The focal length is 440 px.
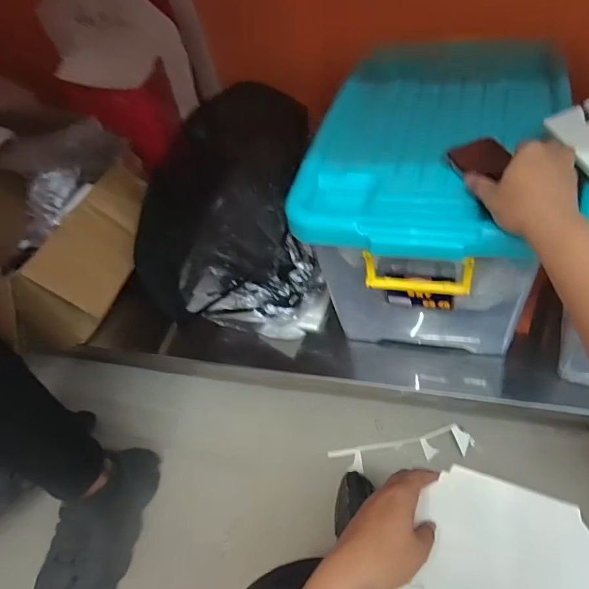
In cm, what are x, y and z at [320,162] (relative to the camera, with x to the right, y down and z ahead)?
(4.3, -17.6, 63.7)

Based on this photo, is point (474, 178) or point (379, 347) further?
point (379, 347)

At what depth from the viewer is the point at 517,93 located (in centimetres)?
65.4

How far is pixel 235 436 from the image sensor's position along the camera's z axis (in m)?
0.850

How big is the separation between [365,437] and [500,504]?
354 mm

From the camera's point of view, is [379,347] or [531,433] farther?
[379,347]

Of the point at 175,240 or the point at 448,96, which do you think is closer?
the point at 448,96

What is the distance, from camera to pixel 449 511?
444 millimetres

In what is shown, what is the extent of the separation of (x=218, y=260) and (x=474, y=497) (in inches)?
23.81

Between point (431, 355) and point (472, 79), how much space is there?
0.448 meters

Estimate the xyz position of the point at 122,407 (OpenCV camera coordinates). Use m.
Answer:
(-0.327, 0.230, 0.918)

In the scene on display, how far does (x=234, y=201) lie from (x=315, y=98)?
0.425 metres

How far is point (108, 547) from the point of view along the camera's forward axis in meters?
0.705

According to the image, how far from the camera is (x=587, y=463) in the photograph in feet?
1.852

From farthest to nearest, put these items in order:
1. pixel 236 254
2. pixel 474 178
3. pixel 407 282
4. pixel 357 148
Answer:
pixel 236 254 → pixel 357 148 → pixel 407 282 → pixel 474 178

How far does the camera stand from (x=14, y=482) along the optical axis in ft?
2.429

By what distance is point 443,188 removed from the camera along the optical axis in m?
0.573

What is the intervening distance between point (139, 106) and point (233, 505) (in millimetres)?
794

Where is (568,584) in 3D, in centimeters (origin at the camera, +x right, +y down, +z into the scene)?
(29.6, 31.3, 40.4)

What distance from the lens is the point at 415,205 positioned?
56.4 centimetres

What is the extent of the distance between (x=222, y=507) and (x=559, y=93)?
2.839 ft

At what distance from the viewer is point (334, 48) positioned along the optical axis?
1.039m

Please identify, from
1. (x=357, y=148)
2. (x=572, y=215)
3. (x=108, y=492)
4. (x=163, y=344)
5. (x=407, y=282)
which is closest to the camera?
(x=572, y=215)
